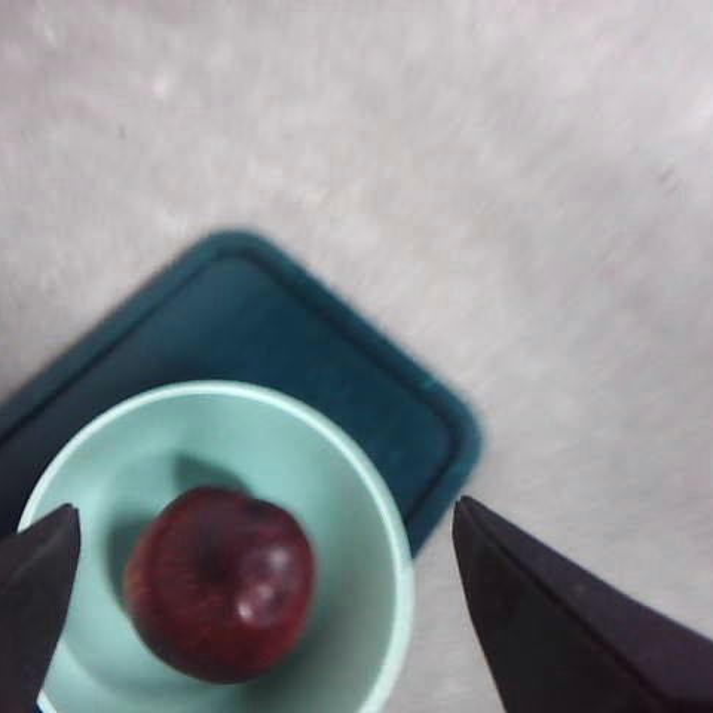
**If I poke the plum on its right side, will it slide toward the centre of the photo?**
no

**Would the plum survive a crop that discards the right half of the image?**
yes

